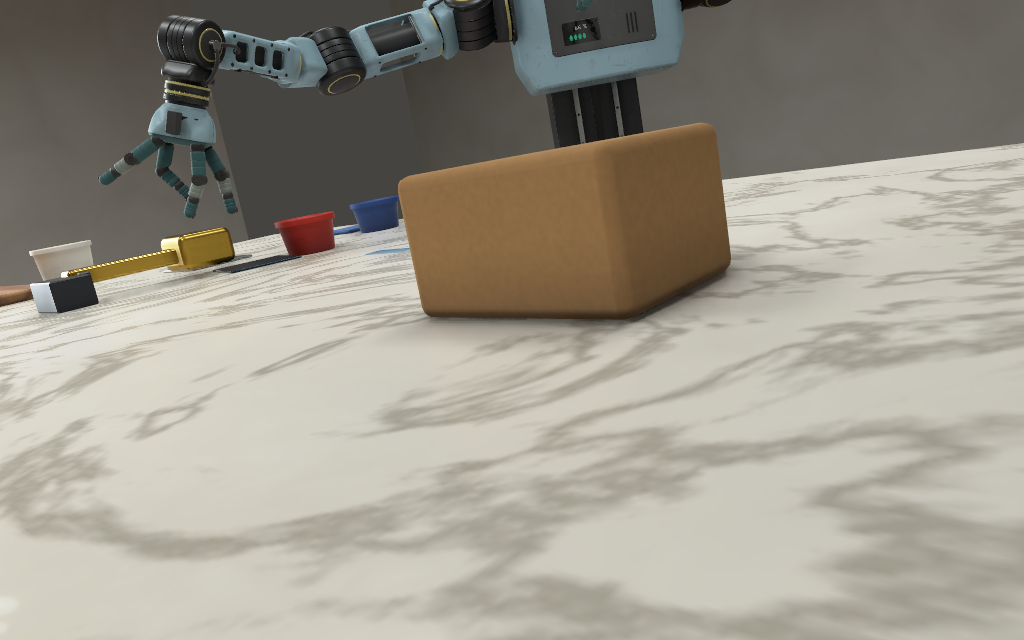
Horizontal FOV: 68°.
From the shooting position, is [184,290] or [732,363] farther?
[184,290]

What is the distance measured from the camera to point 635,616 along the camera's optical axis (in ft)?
0.493

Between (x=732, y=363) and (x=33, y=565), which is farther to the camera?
(x=732, y=363)

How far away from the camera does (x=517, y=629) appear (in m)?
0.153

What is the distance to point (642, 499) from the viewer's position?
7.76 inches

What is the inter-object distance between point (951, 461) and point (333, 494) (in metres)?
0.172

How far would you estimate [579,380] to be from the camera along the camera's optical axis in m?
0.305

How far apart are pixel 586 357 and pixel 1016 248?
0.237 m

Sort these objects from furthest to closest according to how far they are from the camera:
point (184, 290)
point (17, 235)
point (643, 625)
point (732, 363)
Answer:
point (17, 235) > point (184, 290) > point (732, 363) > point (643, 625)

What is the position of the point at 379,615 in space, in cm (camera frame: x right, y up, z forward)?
(-2.9, -6.4, 16.7)

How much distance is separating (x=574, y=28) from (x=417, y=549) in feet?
4.415

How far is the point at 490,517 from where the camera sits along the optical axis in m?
0.203

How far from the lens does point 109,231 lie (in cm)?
380.6

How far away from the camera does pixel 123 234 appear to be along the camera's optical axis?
3855 mm

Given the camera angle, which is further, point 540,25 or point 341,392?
point 540,25

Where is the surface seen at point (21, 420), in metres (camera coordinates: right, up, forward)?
(-0.265, -0.054, 0.413)

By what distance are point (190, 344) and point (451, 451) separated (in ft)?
1.208

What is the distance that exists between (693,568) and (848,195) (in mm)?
630

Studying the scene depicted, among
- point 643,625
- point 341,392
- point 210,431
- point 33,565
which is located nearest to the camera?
point 643,625

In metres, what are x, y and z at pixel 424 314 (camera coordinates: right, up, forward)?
(-0.058, 0.004, 0.504)

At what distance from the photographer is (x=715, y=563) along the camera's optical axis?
16.3 cm

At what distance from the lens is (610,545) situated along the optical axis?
17.8 cm

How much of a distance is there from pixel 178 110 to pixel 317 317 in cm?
65.4
